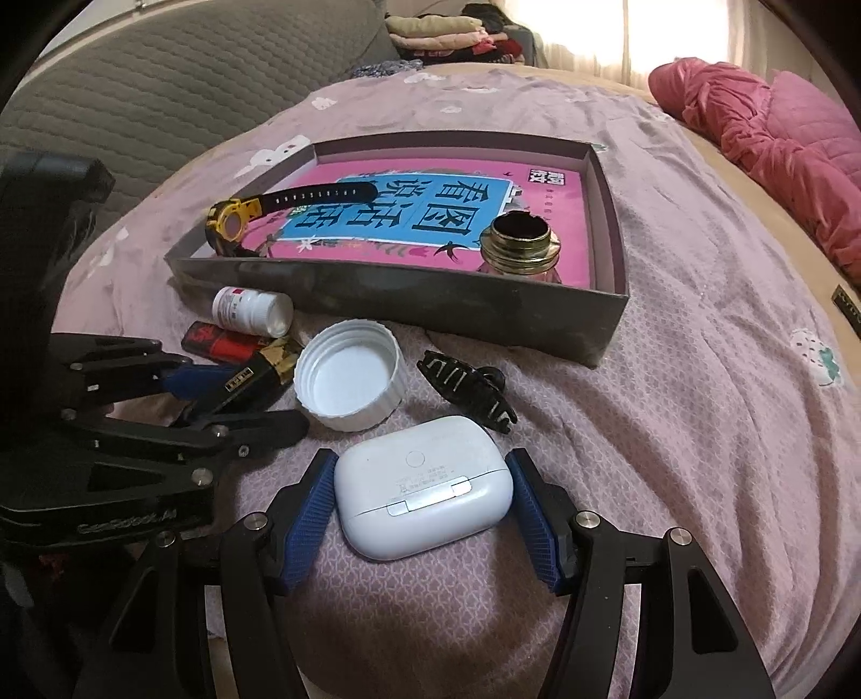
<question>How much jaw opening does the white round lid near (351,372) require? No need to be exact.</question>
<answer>My estimate is 0.05 m.</answer>
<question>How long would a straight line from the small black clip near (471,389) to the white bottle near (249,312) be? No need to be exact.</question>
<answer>Approximately 0.12 m.</answer>
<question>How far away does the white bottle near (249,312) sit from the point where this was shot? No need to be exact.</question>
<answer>Somewhere near 0.16 m.</answer>
